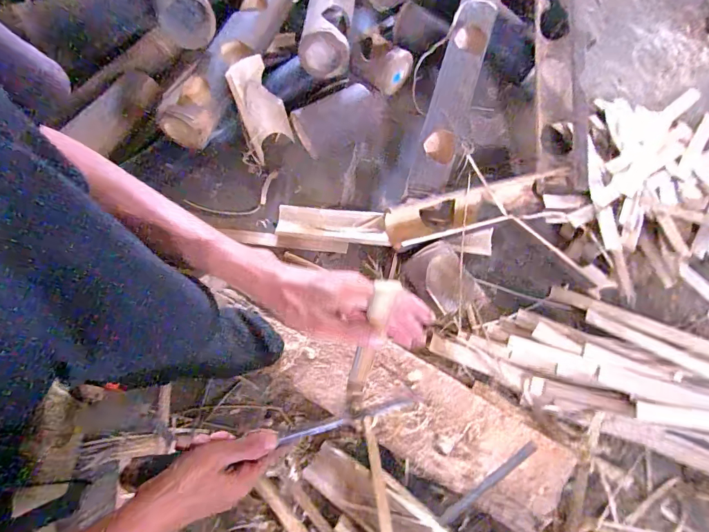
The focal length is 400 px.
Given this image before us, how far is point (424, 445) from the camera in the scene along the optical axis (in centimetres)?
50.8

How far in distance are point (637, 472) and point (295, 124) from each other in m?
0.716

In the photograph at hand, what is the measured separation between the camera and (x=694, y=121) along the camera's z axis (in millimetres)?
734

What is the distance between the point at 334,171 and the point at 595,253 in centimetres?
43.7

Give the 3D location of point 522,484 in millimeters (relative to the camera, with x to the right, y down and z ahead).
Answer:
(205, 267, 488)

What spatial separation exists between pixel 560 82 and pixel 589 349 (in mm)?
465

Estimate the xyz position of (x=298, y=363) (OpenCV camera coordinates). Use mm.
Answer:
(-75, 129, 531)

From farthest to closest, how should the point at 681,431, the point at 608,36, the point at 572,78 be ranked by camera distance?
the point at 608,36
the point at 572,78
the point at 681,431

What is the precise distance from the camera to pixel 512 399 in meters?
0.551

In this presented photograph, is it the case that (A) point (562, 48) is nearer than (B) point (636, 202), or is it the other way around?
(B) point (636, 202)

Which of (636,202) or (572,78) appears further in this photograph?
(572,78)

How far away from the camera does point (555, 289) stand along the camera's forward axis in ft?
2.033

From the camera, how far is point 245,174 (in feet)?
2.187

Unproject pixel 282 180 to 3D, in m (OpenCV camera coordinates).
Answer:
(-0.119, -0.143, 0.667)

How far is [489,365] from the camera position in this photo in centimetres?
56.1

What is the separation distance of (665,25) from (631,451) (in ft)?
2.718

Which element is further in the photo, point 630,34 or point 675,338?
point 630,34

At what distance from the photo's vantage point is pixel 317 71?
2.160 feet

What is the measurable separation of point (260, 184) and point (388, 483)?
48.4 cm

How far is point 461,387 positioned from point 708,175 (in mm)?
561

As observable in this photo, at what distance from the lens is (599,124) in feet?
2.343

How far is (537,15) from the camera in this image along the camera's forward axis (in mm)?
705

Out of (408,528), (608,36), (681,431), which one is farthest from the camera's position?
(608,36)
